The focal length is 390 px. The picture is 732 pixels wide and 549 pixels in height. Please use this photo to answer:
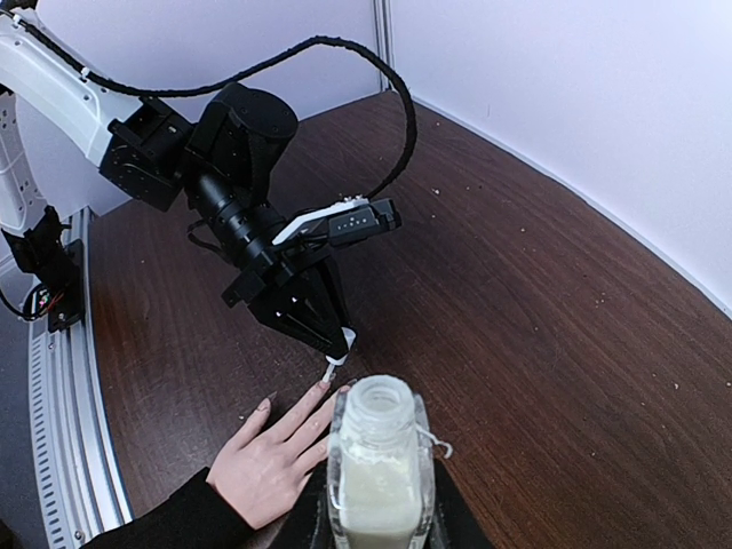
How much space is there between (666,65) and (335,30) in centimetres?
63.5

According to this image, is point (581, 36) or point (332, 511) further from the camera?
point (581, 36)

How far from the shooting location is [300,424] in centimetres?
32.8

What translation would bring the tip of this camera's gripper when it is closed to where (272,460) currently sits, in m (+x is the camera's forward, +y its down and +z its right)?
(0.202, 0.104, -0.085)

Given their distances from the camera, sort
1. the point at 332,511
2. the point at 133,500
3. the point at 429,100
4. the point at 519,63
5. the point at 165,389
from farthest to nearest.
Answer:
the point at 429,100
the point at 519,63
the point at 165,389
the point at 133,500
the point at 332,511

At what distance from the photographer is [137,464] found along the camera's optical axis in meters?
0.318

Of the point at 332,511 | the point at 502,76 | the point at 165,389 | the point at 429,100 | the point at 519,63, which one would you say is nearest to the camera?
the point at 332,511

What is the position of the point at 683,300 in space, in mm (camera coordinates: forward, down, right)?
(391, 37, 405)

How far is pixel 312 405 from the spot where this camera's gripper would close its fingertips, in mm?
258

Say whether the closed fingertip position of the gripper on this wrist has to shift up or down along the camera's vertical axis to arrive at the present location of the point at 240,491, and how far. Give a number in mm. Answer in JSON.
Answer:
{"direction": "down", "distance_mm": 127}

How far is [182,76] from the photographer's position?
23.97 inches

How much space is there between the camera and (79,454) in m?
0.317

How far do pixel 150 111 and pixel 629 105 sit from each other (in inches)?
22.11

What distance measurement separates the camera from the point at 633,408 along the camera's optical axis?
0.315m

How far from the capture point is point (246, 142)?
26.0 centimetres

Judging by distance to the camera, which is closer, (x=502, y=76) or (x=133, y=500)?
(x=133, y=500)

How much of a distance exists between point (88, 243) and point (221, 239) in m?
0.452

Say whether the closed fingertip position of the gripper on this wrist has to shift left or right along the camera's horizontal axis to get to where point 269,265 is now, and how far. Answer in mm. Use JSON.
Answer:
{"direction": "left", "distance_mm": 76}

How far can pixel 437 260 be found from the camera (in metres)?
0.468

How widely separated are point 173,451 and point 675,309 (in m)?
0.601

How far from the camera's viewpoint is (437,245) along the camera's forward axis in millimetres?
484

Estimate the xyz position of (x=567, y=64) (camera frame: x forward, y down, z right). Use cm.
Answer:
(46.0, -30.2, 28.6)

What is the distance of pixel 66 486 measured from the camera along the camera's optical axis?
290 millimetres

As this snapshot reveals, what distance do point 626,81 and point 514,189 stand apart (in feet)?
0.773

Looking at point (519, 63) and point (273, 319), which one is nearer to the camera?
point (273, 319)

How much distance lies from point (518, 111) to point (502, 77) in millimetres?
66

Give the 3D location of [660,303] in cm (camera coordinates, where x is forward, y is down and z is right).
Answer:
(39.2, 3.9, 36.2)
